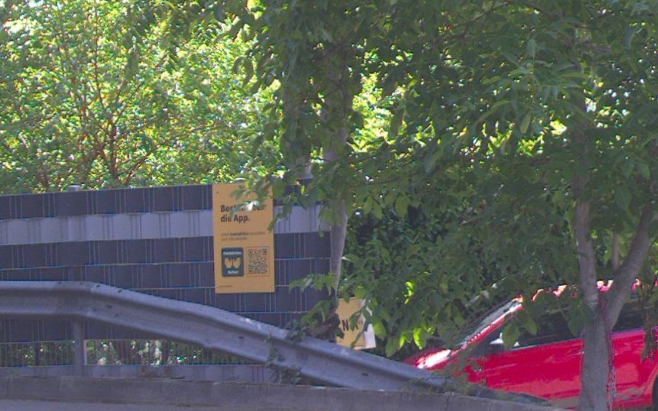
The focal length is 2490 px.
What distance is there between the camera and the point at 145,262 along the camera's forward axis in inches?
787

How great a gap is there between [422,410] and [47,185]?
887 cm

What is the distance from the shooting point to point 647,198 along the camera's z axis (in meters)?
15.8

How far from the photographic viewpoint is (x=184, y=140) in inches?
1156

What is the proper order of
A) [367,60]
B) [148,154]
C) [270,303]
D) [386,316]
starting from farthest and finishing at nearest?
[148,154] → [386,316] → [270,303] → [367,60]

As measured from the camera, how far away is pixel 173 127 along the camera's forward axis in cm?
2542

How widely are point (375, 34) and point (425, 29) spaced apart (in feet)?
1.13

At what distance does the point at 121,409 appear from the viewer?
1880 cm

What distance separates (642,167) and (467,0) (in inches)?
60.3

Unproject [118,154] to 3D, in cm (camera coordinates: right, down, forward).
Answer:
(-227, -55, 2692)

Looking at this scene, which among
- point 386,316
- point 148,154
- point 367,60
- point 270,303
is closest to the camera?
point 367,60

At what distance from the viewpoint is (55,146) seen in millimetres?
28486

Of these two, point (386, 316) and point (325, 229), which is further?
point (386, 316)

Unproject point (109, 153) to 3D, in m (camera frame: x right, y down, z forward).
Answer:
(-2.33, -0.55, 26.63)

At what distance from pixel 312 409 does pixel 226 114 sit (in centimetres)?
803

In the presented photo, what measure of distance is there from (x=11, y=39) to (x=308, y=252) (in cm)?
876

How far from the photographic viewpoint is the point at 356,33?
644 inches

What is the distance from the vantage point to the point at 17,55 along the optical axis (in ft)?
82.5

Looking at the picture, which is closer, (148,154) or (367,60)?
(367,60)

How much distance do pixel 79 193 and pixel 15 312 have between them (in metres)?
4.43

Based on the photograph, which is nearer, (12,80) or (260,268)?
(260,268)

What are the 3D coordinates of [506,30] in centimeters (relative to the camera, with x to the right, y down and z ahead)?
(124, -121, 1735)

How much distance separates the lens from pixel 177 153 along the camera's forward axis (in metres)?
24.9
